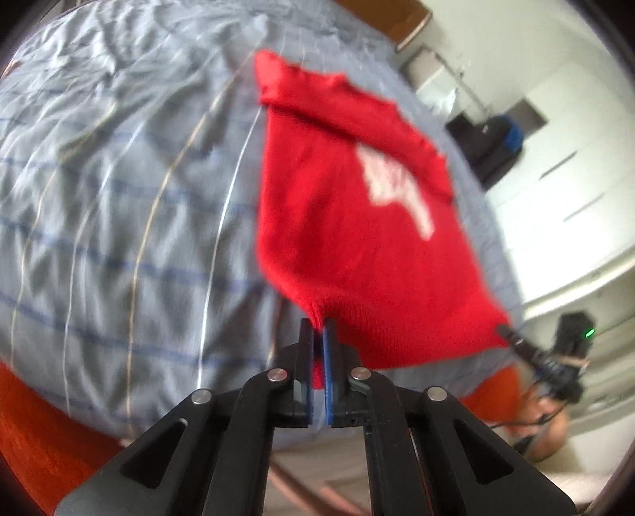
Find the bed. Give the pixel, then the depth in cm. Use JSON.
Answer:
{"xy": [118, 198], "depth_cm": 12.0}

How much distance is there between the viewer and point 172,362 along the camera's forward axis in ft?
0.388

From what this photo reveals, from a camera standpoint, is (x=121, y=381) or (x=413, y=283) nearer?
(x=121, y=381)

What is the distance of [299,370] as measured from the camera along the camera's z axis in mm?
78

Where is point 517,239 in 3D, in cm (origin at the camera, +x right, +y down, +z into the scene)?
(172.0, -19.0, 153.6)

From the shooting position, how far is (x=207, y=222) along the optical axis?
0.489 ft

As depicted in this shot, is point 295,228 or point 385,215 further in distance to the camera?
point 385,215

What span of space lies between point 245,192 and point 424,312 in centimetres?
19.4

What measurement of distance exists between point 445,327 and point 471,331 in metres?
0.050

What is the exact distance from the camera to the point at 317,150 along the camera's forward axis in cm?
22.9

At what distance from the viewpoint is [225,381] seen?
133 mm

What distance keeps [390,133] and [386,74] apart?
0.590 meters

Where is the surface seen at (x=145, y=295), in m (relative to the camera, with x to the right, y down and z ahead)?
(-0.099, 0.019, 0.118)

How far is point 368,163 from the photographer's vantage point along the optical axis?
0.271 metres

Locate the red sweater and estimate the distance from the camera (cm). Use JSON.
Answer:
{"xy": [349, 222], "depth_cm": 20.9}

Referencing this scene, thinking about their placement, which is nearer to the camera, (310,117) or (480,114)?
(310,117)

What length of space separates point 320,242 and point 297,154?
9.3 centimetres

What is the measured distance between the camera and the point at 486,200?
1.853 feet

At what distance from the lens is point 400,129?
1.301 ft
